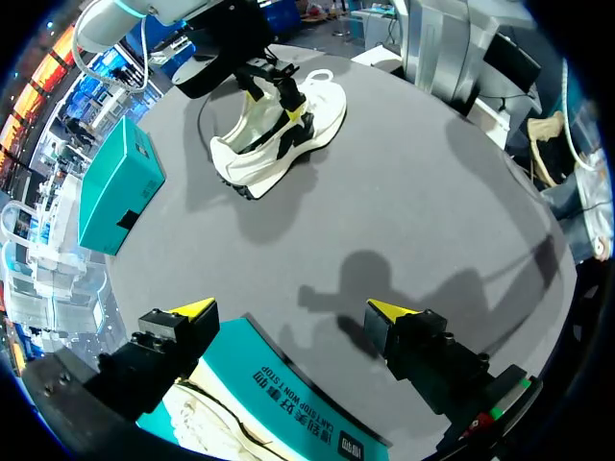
Q: Along the camera's optical axis, how much farther is the spot at (190, 230) than the spot at (454, 254)?
A: 115 mm.
Q: Along the camera's optical axis, how much farther is the spot at (134, 247) than the spot at (318, 194)?
A: 75 mm.
Q: Along the camera's optical axis, how much farther is the spot at (181, 257) than the spot at (267, 328)?
A: 70 mm.
Q: What's the z-distance of the spot at (340, 291) from the camera?
A: 277 mm.
Q: So how far is the spot at (134, 247) from the spot at (181, 257)?
A: 206 mm.
Q: The spot at (318, 194) and the spot at (267, 328): distance?
A: 227 mm.
Q: Please compute the straight-line distance between the spot at (454, 254) and the spot at (340, 291).
A: 190 mm.
